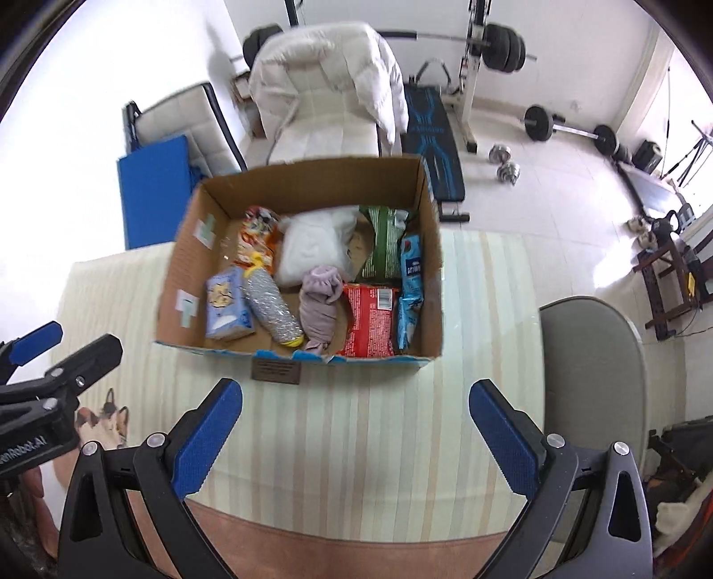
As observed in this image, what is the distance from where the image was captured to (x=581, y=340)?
27.1 centimetres

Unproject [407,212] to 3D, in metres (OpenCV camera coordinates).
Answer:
(0.069, -0.118, 0.345)

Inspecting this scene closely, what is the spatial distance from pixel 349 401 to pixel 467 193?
128.2 centimetres

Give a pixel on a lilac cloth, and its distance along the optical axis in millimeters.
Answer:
(319, 305), 316 millimeters

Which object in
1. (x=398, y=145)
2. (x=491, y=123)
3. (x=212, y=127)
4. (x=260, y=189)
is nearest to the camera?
(x=260, y=189)

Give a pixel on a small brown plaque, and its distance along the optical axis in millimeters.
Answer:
(275, 371), 357 millimeters

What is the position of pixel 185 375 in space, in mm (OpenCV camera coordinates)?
(-270, 117, 366)

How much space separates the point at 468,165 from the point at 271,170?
1364 millimetres

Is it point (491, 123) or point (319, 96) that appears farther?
point (491, 123)

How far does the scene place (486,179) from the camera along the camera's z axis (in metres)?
1.271

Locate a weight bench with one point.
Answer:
[435,134]

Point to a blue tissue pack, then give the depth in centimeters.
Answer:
[227, 305], 34.9 centimeters

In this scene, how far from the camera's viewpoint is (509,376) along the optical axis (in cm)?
32.0

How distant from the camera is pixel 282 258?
35.6 cm

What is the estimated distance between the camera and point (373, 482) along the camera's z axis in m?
0.296

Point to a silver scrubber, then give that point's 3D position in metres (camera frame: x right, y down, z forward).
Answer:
(274,312), at (-0.101, 0.013, 0.334)

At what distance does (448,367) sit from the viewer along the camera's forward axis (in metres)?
0.336

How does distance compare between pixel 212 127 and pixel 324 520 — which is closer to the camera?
pixel 324 520

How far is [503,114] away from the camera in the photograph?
1.506 meters

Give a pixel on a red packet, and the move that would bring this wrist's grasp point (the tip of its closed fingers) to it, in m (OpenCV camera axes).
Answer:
(372, 319), offset (0.020, -0.017, 0.191)

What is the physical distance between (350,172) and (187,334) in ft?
1.050

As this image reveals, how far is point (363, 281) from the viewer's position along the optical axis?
358 millimetres

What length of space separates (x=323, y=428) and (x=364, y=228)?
0.287m
